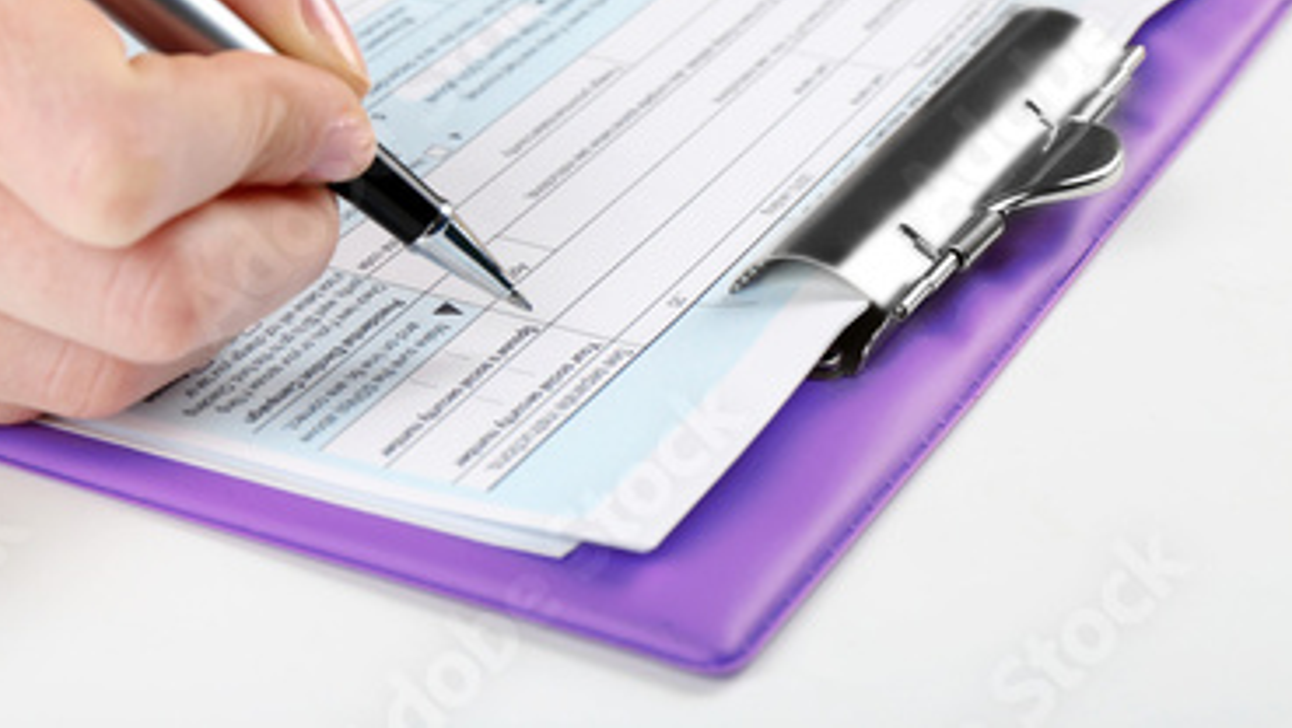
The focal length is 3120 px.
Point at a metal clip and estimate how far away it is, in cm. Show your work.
Location: (964, 173)
Endpoints: (814, 372), (1111, 40)
Apparent span = √((1111 - 814)² + (372 - 40)²) = 445 px
True span ≈ 7.3 cm
Distance from the camera = focal length × true span / apparent span = 3120 × 7.3 / 445 = 51.2 cm
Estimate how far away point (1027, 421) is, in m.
0.473
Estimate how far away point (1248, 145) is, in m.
0.537
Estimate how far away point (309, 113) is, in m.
0.448
